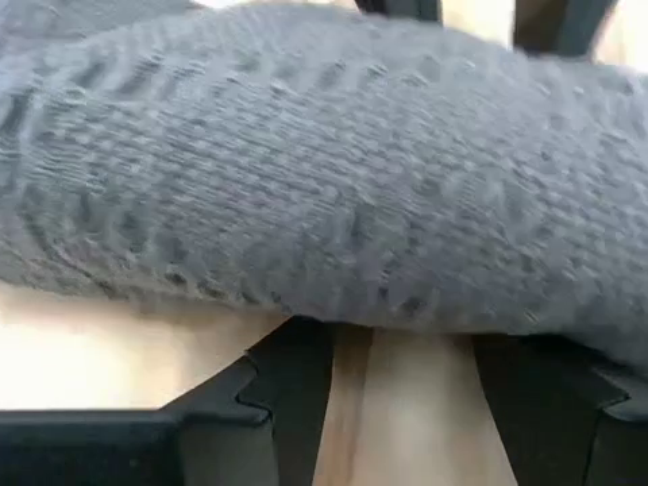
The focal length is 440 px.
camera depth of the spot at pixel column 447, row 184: 0.065 metres.
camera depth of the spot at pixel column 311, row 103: 0.071 metres.
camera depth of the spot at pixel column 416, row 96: 0.070 metres.
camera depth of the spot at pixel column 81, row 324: 0.119 metres.
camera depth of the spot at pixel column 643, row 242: 0.059 metres.
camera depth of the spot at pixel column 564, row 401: 0.062 metres.
